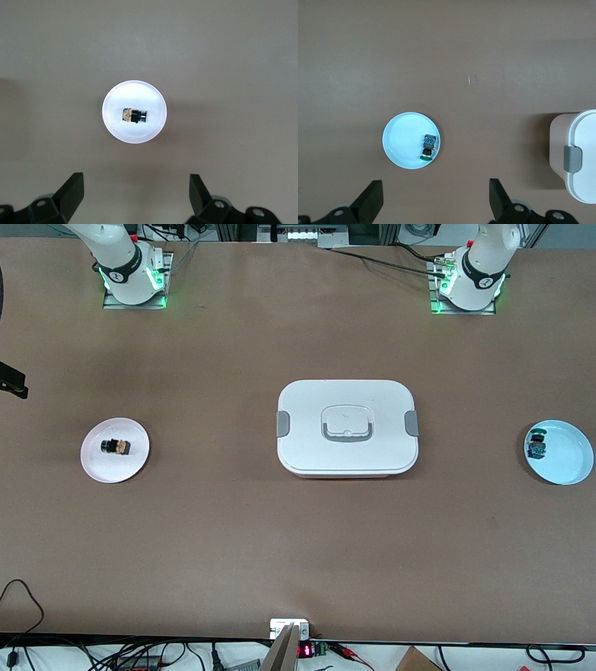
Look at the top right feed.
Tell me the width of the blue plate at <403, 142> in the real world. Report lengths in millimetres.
185 millimetres

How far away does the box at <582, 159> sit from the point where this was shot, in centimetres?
43.3 centimetres

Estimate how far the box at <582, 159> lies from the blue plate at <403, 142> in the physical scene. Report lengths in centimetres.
49.8 centimetres

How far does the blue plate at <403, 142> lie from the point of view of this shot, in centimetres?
58.9 centimetres

